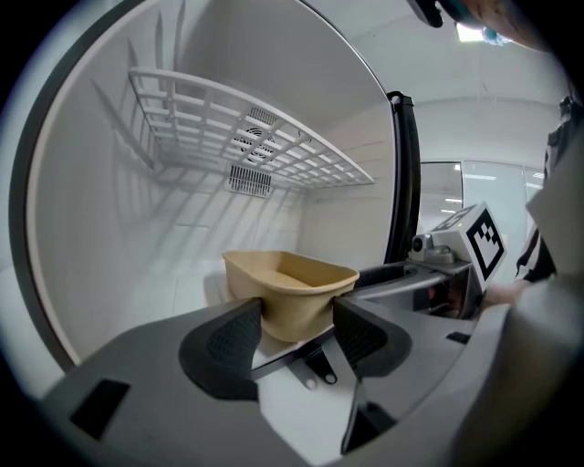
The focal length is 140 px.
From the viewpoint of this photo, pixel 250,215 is 27.9 centimetres away.
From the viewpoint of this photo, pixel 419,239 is 13.5 centimetres away.
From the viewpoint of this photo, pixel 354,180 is 24.9 centimetres away.
